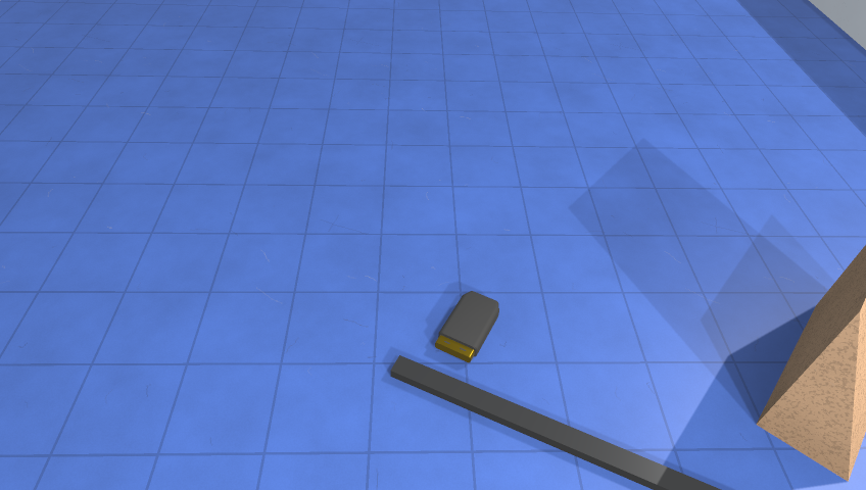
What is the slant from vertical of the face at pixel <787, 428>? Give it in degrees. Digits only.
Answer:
0
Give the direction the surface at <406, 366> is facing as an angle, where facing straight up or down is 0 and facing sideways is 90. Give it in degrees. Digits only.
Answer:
0
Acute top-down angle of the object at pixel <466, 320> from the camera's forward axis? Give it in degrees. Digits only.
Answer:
26
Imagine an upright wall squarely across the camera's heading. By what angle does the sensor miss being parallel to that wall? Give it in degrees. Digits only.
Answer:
46
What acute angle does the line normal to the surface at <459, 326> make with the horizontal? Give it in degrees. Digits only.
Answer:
90
